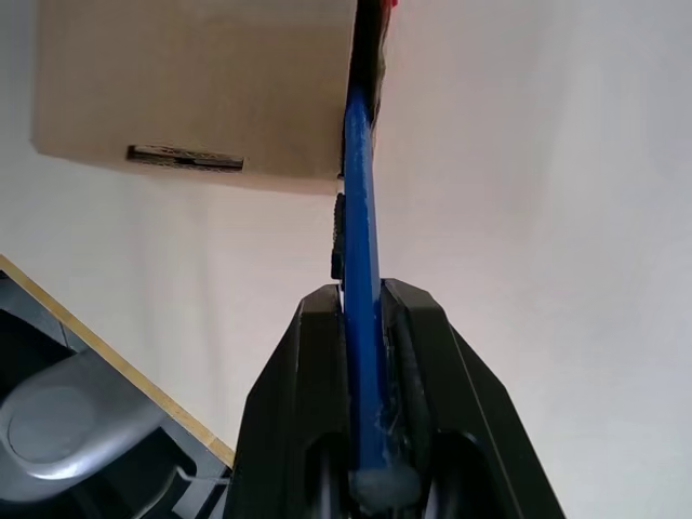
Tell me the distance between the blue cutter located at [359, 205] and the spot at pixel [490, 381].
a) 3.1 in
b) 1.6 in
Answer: b) 1.6 in
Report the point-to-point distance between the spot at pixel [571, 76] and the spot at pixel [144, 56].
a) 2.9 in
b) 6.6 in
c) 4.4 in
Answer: b) 6.6 in
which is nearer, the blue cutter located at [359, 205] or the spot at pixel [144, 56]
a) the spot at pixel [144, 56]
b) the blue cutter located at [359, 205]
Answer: b) the blue cutter located at [359, 205]
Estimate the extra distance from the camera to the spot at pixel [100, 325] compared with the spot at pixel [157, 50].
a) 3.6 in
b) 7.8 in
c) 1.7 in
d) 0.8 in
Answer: a) 3.6 in
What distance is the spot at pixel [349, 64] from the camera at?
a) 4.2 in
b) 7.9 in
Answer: a) 4.2 in
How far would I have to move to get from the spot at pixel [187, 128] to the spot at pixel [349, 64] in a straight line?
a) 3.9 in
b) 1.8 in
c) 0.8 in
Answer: b) 1.8 in
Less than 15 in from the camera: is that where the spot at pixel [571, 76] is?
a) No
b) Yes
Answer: b) Yes
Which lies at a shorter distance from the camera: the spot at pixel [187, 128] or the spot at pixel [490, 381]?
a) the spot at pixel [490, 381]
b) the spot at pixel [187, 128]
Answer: a) the spot at pixel [490, 381]
